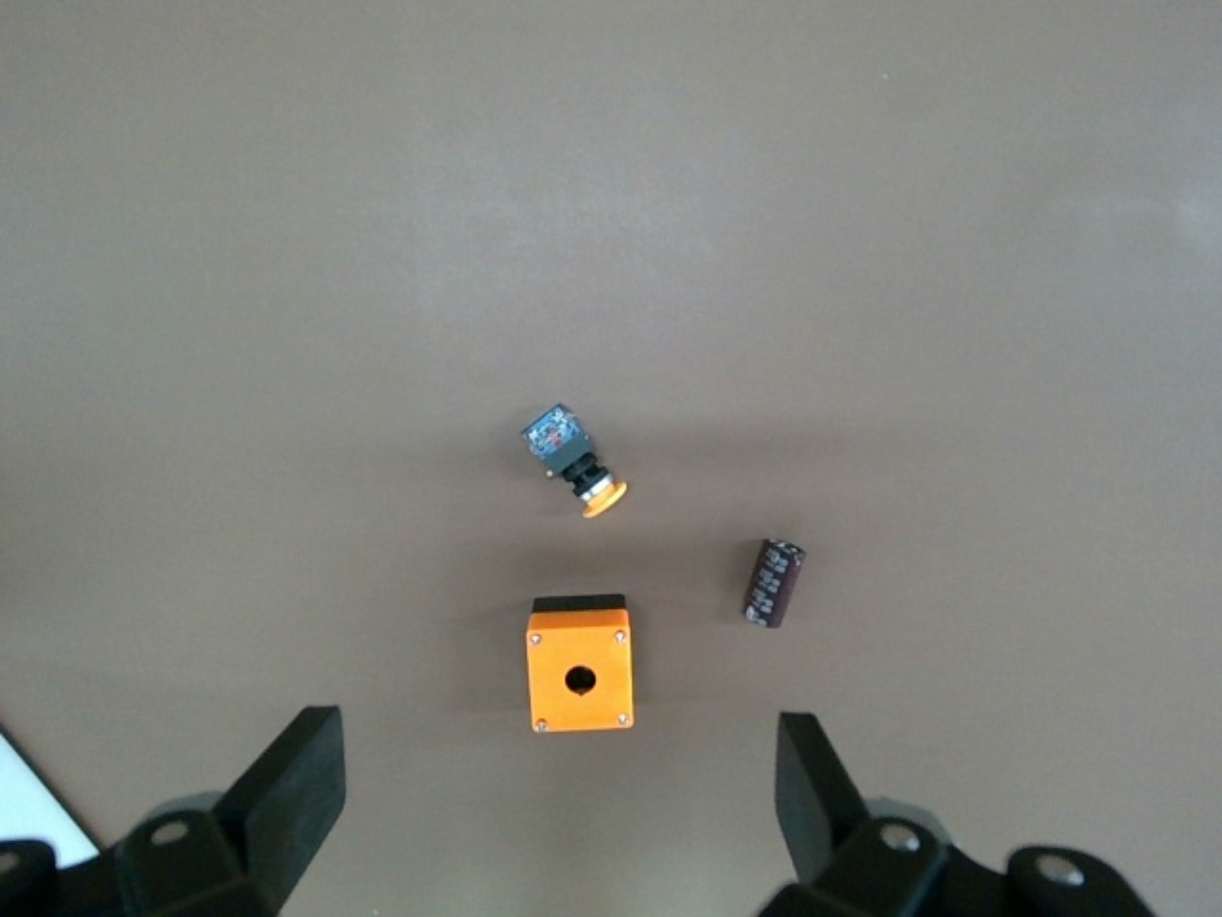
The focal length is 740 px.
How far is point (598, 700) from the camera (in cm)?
51.7
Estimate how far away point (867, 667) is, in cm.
58.6
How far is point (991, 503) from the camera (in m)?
0.563
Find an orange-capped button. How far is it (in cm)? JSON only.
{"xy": [575, 465], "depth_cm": 52.1}
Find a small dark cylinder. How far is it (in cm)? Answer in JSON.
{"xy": [774, 583], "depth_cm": 54.2}
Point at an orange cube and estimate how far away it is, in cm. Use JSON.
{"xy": [577, 669], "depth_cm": 53.4}
